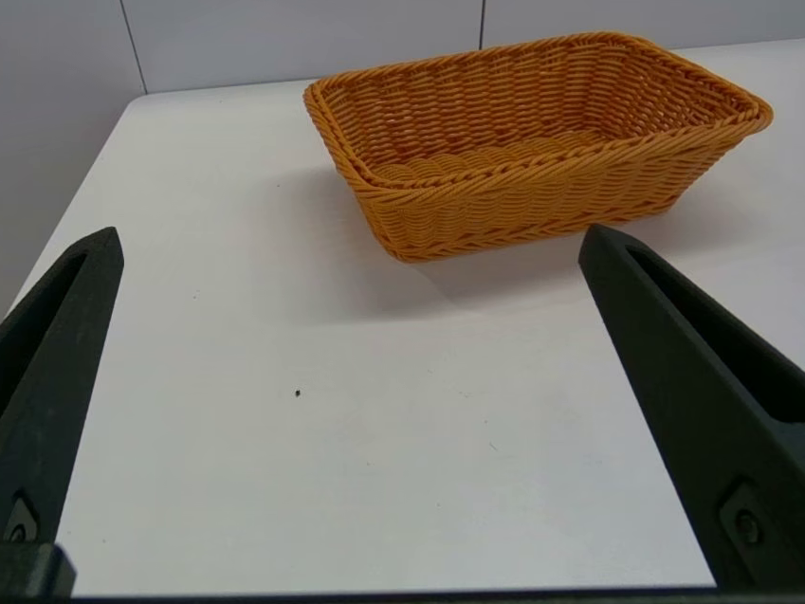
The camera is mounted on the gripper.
Query: real length of the orange basket? (Unit: cm) Answer in a sentence.
Result: The actual length of the orange basket is close to 29.6 centimeters.
Query: Range to the orange basket? (Unit: cm) Answer in a sentence.
Result: The orange basket appears at a camera distance of 56.4 centimeters.
